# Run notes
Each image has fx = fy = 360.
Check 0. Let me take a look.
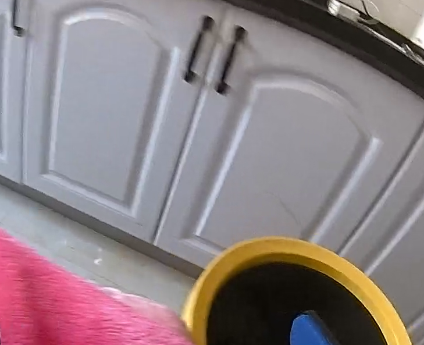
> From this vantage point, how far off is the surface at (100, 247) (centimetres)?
93.2
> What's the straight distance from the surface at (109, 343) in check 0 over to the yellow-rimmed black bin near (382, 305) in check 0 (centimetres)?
33.3
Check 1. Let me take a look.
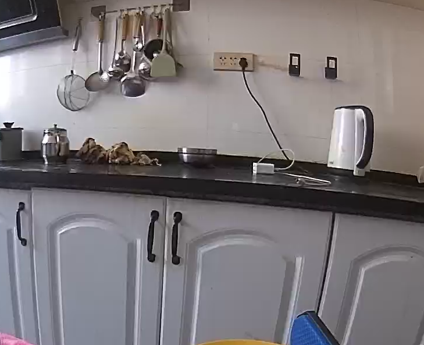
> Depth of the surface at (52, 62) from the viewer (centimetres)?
147.6
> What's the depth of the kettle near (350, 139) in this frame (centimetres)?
112.1
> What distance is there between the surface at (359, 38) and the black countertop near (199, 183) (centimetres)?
97.4
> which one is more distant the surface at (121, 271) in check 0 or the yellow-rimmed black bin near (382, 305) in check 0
surface at (121, 271) in check 0
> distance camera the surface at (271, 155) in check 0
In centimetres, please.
68.3
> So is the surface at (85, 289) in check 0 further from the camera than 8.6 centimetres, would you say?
yes
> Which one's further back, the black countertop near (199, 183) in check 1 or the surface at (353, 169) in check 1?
surface at (353, 169) in check 1
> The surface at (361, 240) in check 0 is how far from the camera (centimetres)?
71.6
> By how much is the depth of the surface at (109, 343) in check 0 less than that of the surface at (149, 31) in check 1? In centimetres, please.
120.7
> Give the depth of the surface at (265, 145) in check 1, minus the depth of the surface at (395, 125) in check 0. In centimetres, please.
77.1
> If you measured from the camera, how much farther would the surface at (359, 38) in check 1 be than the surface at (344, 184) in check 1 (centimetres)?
37.2
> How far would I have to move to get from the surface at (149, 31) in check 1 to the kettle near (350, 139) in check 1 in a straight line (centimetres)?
88.0
